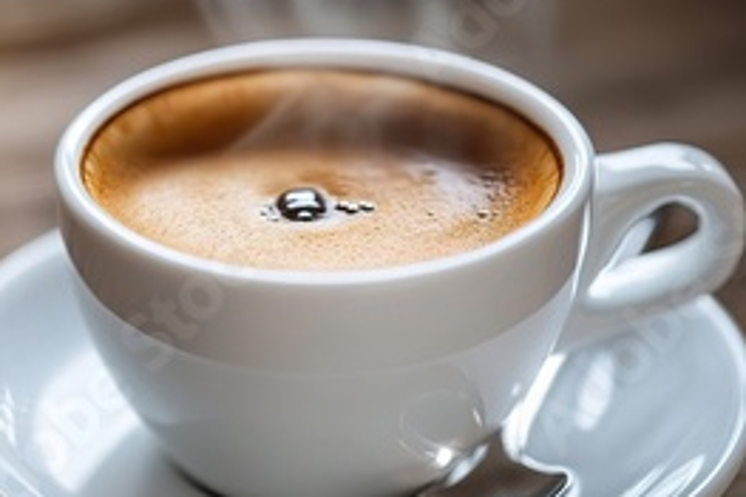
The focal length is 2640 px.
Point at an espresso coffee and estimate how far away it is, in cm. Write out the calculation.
Pixel: (321, 171)
Opposite edges: (83, 166), (560, 171)
Span in the image = √((560 - 83)² + (171 - 166)²) = 477 px
Real span ≈ 7.7 cm
Depth = focal length · real span / span in the image = 2640 · 7.7 / 477 = 42.6 cm
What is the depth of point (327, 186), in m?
0.424
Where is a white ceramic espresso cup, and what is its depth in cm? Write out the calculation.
Pixel: (375, 330)
Opposite edges: (103, 359), (744, 228)
Span in the image = √((744 - 103)² + (359 - 228)²) = 654 px
Real span ≈ 9.7 cm
Depth = focal length · real span / span in the image = 2640 · 9.7 / 654 = 39.2 cm
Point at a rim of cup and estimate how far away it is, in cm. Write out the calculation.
Pixel: (350, 61)
Opposite edges: (55, 157), (588, 134)
Span in the image = √((588 - 55)² + (157 - 134)²) = 533 px
Real span ≈ 8.8 cm
Depth = focal length · real span / span in the image = 2640 · 8.8 / 533 = 43.6 cm
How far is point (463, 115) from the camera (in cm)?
43.5
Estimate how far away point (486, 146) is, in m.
0.430
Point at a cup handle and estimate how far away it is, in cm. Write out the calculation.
Pixel: (631, 228)
Opposite edges: (571, 347), (713, 157)
Span in the image = √((713 - 571)² + (347 - 157)²) = 237 px
Real span ≈ 3.7 cm
Depth = focal length · real span / span in the image = 2640 · 3.7 / 237 = 41.2 cm
